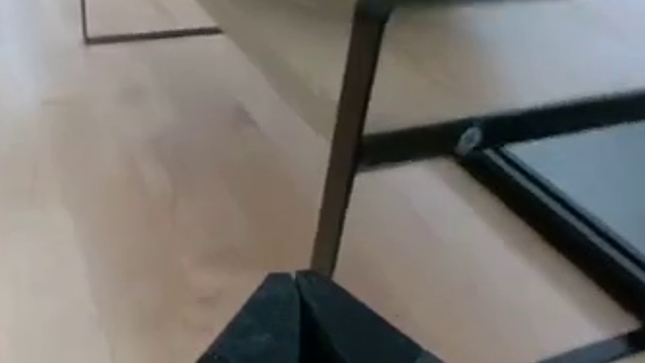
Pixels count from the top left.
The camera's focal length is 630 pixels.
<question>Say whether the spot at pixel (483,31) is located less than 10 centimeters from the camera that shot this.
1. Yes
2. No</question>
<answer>2</answer>
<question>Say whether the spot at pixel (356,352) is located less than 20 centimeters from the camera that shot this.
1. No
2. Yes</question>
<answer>2</answer>
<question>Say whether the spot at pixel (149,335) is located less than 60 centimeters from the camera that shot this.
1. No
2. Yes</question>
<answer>2</answer>
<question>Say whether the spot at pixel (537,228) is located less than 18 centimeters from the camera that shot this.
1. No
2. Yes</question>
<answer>1</answer>
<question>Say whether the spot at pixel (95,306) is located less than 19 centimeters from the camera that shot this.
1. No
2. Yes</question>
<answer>1</answer>
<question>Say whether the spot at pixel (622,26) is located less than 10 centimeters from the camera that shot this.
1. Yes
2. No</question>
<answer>2</answer>
